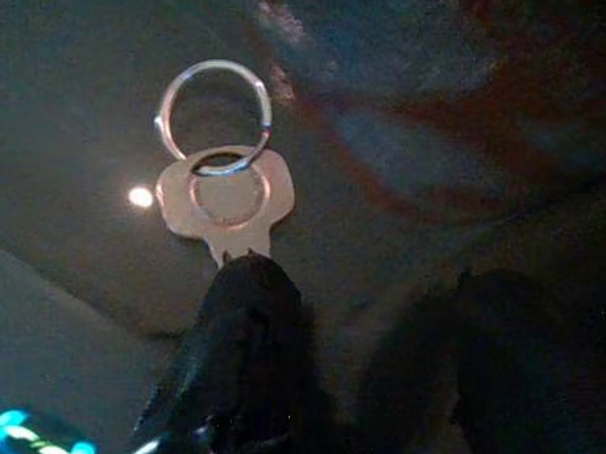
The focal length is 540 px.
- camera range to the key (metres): 0.11
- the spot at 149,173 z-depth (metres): 0.12
